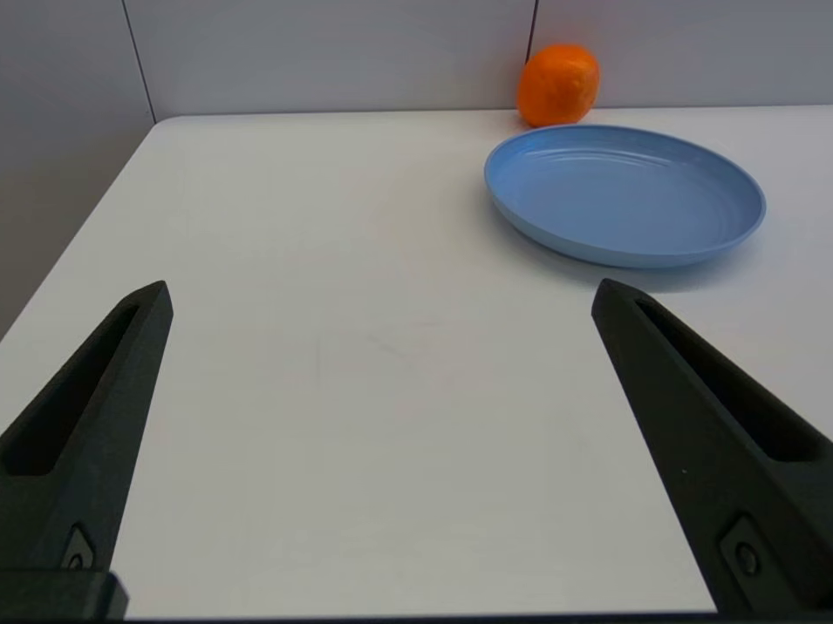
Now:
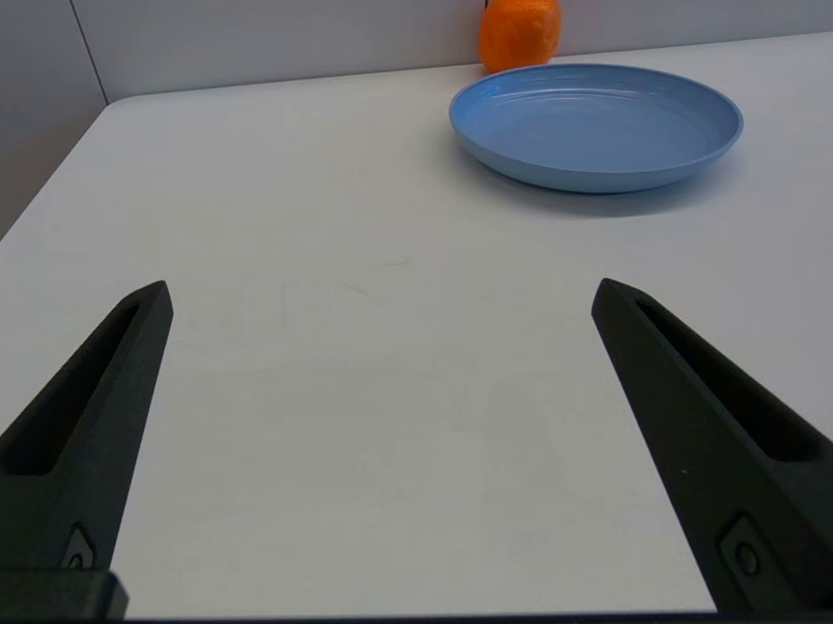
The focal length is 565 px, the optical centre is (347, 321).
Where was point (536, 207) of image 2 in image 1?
[561, 276]
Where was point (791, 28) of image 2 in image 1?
[826, 99]
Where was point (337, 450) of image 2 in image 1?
[362, 510]
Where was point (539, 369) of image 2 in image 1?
[551, 446]
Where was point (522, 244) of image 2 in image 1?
[545, 315]
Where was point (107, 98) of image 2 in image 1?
[156, 116]
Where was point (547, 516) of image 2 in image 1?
[547, 593]
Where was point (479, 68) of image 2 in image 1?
[515, 115]
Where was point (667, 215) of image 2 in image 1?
[684, 296]
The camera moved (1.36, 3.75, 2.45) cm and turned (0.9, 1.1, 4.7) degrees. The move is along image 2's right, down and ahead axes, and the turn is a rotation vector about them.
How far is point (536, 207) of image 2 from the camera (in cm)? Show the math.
Same point in image 1: (561, 276)
Lens distortion: small
Corrected for the turn = (561, 276) rotated by (-0.9, -1.1, -4.7) degrees = (544, 268)
Shift in y = 268 - 207 = 61 px
Pixels from centre = 268 - 321 = -53 px
Depth = (focal length · move down - pixels from centre · move ahead) / shift = (565 · 3.75 - (-53) · 2.45) / 61 = (2118.75 - (-129.85)) / 61 = 2248.6 / 61 = 36.9 cm
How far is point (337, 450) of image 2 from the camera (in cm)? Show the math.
Same point in image 1: (362, 510)
Lens distortion: small
Corrected for the turn = (362, 510) rotated by (-0.9, -1.1, -4.7) degrees = (367, 518)
Shift in y = 518 - 450 = 68 px
Pixels from centre = 518 - 321 = 197 px
Depth = (focal length · move down - pixels from centre · move ahead) / shift = (565 · 3.75 - 197 · 2.45) / 68 = (2118.75 - 482.65) / 68 = 1636.1 / 68 = 24.1 cm
